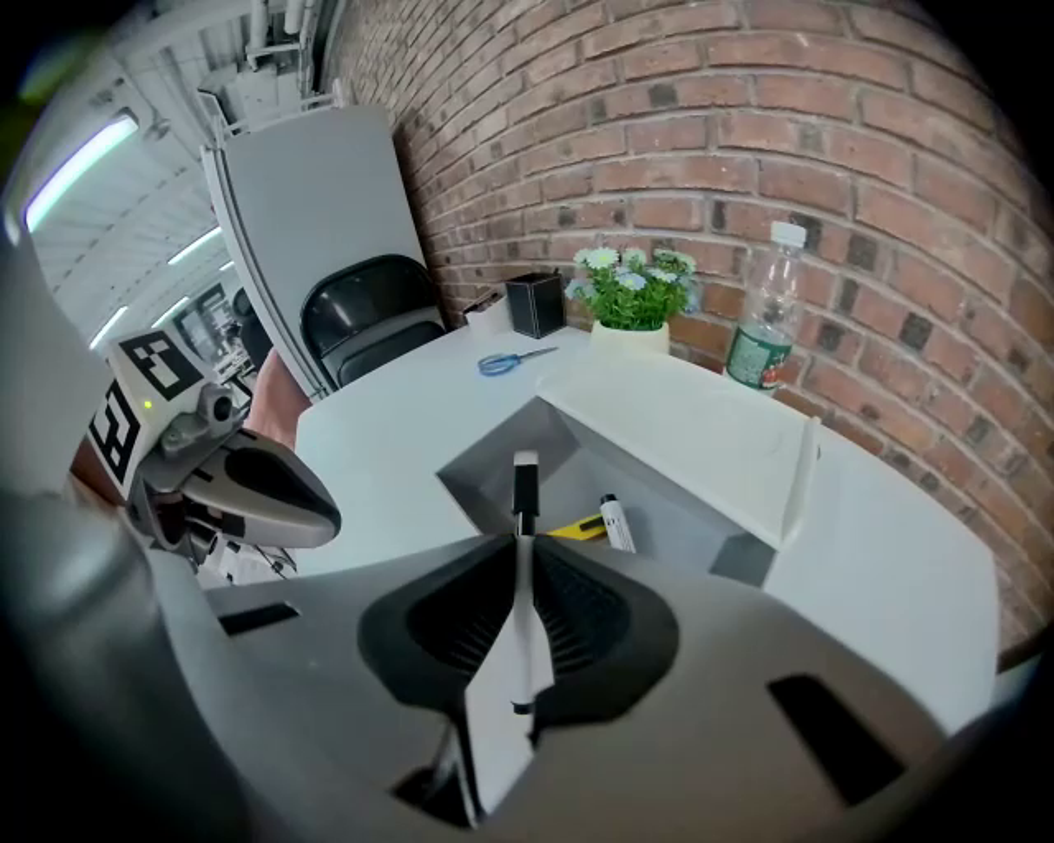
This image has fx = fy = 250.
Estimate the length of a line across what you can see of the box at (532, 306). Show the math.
Actual size ≈ 11.2 cm
Edge pixels: (509, 308), (562, 304)
Apparent size = √((562 − 509)² + (308 − 304)²) = 53 px
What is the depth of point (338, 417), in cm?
41.2
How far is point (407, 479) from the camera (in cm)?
28.0
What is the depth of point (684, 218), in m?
0.261
